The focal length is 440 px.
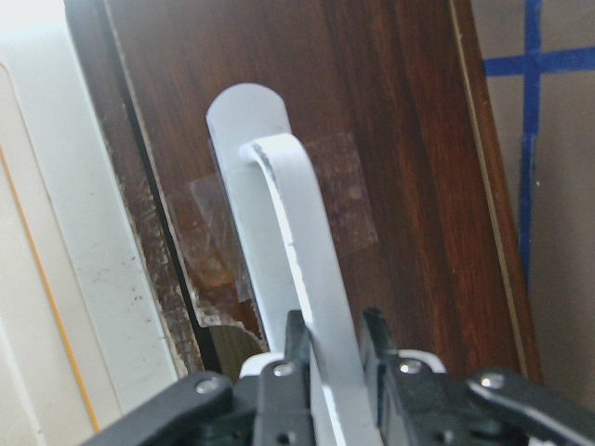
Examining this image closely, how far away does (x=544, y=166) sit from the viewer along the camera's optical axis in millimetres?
233

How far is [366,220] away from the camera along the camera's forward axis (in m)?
0.229

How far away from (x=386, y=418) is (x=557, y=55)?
19.0 cm

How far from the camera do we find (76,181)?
186 mm

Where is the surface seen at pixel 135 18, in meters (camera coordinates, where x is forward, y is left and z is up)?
(0.188, 0.073, 0.088)

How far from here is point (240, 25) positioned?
0.666ft

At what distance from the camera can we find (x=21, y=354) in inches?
7.22

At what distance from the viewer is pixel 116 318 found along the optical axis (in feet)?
0.637

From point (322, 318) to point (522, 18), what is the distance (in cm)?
18.9

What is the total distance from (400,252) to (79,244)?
0.157 metres

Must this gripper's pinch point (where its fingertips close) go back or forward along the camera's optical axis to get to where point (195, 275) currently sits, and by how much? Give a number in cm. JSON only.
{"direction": "forward", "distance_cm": 3.9}

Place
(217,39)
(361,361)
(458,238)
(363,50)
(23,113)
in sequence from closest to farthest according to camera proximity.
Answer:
1. (361,361)
2. (23,113)
3. (217,39)
4. (363,50)
5. (458,238)

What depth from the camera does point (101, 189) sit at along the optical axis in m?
0.189

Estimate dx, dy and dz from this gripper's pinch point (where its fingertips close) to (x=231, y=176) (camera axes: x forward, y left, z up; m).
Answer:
(0.004, 0.039, 0.056)

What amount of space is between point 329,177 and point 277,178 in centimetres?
9.4

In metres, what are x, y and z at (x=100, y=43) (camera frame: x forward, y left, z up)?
(0.183, 0.086, 0.075)

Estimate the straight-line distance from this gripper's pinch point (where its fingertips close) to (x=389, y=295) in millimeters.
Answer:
84

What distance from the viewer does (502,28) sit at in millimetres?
231

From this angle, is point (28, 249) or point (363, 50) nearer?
point (28, 249)

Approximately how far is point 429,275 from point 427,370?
0.141 meters

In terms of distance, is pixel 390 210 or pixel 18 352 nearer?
pixel 18 352

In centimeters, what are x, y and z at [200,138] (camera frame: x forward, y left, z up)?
(19.8, 4.8, 3.7)

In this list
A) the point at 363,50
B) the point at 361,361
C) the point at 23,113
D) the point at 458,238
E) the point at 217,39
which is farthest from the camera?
the point at 458,238

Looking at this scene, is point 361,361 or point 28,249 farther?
point 28,249

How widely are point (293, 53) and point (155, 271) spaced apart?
12.2 centimetres

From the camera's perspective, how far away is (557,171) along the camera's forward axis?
227mm

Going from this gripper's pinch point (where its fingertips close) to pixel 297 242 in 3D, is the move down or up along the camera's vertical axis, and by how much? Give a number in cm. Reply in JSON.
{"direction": "up", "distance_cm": 3.2}
